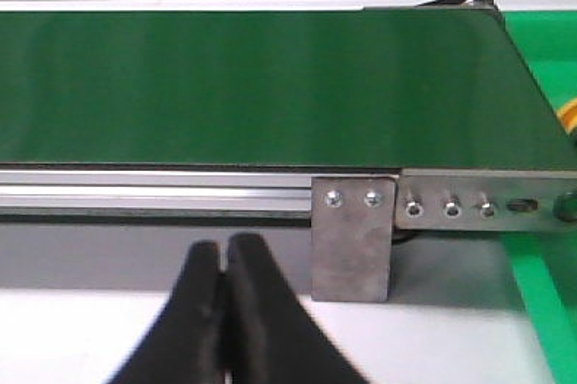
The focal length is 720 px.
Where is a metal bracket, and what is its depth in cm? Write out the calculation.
Location: (352, 208)
Opposite edges: (313, 239), (390, 239)
Apparent size = 390 − 313 = 77 px
Real size ≈ 3.2 cm
Depth = focal length × real size / apparent size = 720 × 3.2 / 77 = 29.9 cm
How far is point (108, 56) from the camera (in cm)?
37.7
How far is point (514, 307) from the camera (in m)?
0.316
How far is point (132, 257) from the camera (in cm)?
35.1
